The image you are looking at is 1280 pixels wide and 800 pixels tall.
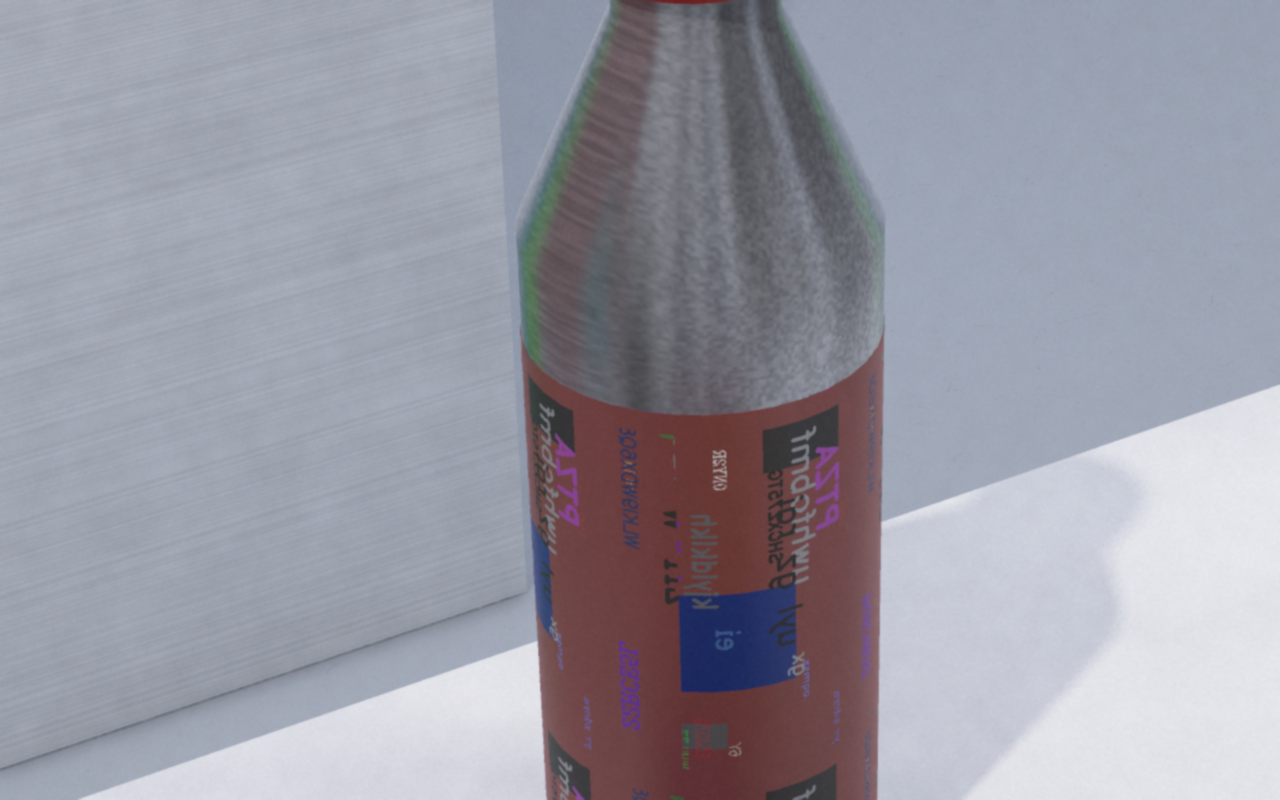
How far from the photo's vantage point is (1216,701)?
1.887 feet

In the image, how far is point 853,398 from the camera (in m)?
0.471

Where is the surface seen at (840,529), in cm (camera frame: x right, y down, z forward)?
(3.2, 2.1, 48.0)

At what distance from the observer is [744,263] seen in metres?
0.449

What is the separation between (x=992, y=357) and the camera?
2.107 metres

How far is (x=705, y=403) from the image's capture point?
45.8cm

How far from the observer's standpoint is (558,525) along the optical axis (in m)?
0.484

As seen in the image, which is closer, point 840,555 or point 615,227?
point 615,227

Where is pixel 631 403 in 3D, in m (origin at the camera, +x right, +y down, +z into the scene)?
(-0.001, 0.001, 0.460)

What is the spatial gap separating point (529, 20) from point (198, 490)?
0.997 meters

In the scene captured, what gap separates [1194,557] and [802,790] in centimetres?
14.8

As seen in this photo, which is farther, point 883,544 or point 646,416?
point 883,544

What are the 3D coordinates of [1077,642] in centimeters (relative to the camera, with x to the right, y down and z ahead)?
(8.6, 4.7, 59.3)

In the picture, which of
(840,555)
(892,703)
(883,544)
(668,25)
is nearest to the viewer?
(668,25)

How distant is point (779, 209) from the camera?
45.0 centimetres

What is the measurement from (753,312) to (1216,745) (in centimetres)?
16.4

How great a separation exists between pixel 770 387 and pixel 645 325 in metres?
0.022

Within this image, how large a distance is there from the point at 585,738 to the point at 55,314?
3.816 ft

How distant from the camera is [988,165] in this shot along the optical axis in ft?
7.746

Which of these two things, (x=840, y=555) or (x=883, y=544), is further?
(x=883, y=544)

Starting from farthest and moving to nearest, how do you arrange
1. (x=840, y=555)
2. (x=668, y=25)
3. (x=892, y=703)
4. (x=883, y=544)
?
(x=883, y=544), (x=892, y=703), (x=840, y=555), (x=668, y=25)

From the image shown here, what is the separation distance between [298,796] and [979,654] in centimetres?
13.5

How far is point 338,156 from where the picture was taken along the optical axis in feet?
5.458
